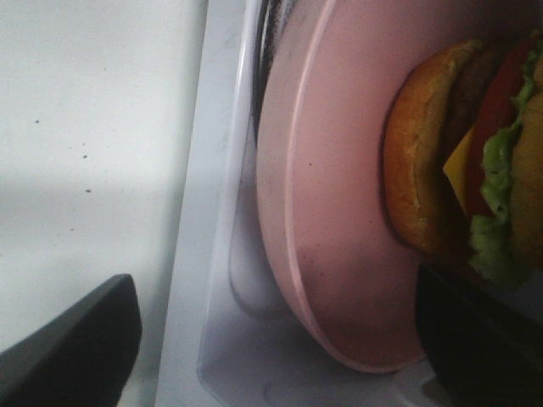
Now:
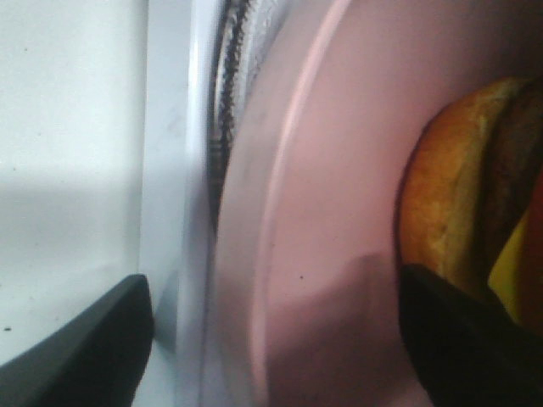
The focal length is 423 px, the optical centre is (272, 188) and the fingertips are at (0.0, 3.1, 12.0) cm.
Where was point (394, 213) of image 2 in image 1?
[381, 138]
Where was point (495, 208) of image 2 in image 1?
[454, 124]
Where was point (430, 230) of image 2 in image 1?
[406, 139]
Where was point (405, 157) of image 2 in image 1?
[392, 93]
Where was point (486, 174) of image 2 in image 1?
[450, 102]
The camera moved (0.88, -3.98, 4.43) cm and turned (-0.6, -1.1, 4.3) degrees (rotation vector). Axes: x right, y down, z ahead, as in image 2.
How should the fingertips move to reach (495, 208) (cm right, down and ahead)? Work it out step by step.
In image 1: (454, 124)
Lens distortion: small
Without the rotation = (454, 124) rotated by (0.6, 1.1, -4.3) degrees = (458, 105)
Disparity in y = 105 - 208 = -103 px
Pixels from centre = 105 - 188 = -83 px
Depth = (focal length * move down - pixels from centre * move ahead) / disparity = (423 * (-3.98) - (-83) * 4.43) / (-103) = (-1683.54 - (-367.69)) / (-103) = -1315.85 / (-103) = 12.8 cm
Right of the camera = (x - centre x) * depth / focal length = (495 - 272) * 12.8 / 423 = 6.7 cm
Down from the camera = (y - centre y) * depth / focal length = (208 - 188) * 12.8 / 423 = 0.6 cm
From the fingertips = (right, down, depth) - fingertips = (6.7, 0.6, 12.8) - (0.0, 3.1, 12.0) = (6.7, -2.5, 0.8) cm
Between the fingers? no
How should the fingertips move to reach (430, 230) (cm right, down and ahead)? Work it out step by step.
In image 1: (406, 139)
Lens distortion: small
Without the rotation = (406, 139) rotated by (0.6, 1.1, -4.3) degrees = (411, 124)
Disparity in y = 124 - 230 = -106 px
Pixels from centre = 124 - 188 = -64 px
Depth = (focal length * move down - pixels from centre * move ahead) / disparity = (423 * (-3.98) - (-64) * 4.43) / (-106) = (-1683.54 - (-283.52)) / (-106) = -1400.02 / (-106) = 13.2 cm
Right of the camera = (x - centre x) * depth / focal length = (430 - 272) * 13.2 / 423 = 4.9 cm
Down from the camera = (y - centre y) * depth / focal length = (230 - 188) * 13.2 / 423 = 1.3 cm
From the fingertips = (right, down, depth) - fingertips = (4.9, 1.3, 13.2) - (0.0, 3.1, 12.0) = (4.9, -1.8, 1.2) cm
Between the fingers? no
